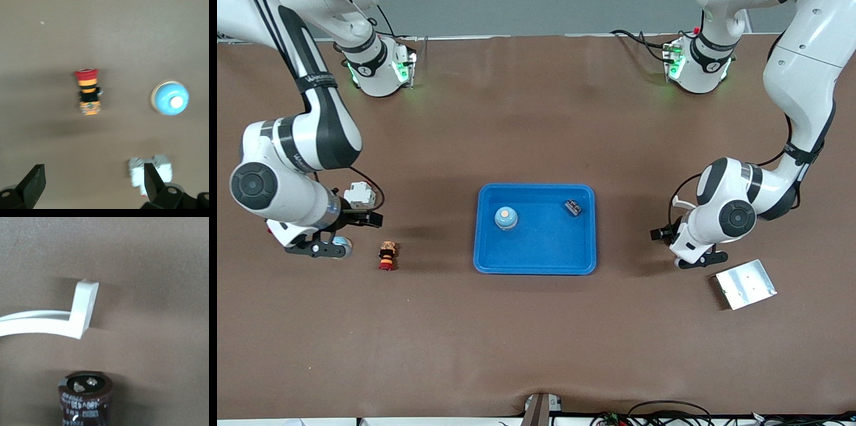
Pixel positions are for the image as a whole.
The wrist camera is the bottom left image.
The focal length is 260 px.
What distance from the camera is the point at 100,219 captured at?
13.0cm

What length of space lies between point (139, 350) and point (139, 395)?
0.098 ft

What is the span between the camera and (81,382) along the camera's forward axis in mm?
142

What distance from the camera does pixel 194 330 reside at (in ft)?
0.467

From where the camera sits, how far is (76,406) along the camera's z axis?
0.128 meters

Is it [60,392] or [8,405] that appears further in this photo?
[8,405]

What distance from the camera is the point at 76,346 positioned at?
5.88 inches

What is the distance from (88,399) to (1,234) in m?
0.093

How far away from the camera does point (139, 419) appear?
160 millimetres

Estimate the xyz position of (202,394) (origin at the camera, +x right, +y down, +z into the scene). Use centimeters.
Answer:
(6.0, 4.5, 15.3)

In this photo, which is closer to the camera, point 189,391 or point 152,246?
point 152,246

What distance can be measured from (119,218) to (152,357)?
0.248 feet

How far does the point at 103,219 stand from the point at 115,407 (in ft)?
0.352

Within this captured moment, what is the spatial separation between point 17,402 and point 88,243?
0.348 feet

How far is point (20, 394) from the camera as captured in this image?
0.160m

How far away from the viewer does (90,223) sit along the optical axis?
0.430 ft

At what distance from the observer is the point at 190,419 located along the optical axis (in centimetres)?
15.8

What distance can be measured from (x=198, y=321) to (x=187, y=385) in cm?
4.0

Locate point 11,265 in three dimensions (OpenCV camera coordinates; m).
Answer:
(-0.048, -0.029, 0.139)

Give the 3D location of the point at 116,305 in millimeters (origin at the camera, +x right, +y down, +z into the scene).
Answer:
(7, -8, 141)
